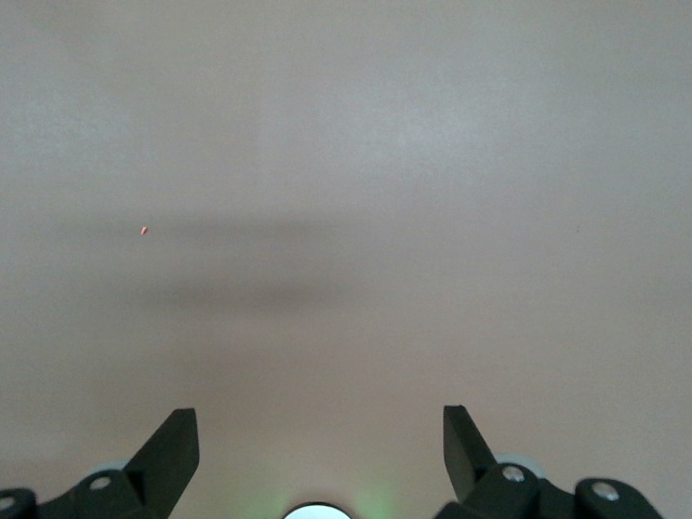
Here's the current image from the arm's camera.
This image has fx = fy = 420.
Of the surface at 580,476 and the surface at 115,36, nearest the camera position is the surface at 115,36.
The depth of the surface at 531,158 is 59 centimeters.
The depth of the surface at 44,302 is 65 centimeters.
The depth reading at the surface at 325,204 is 61 centimeters.
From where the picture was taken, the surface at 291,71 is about 57 centimeters away.
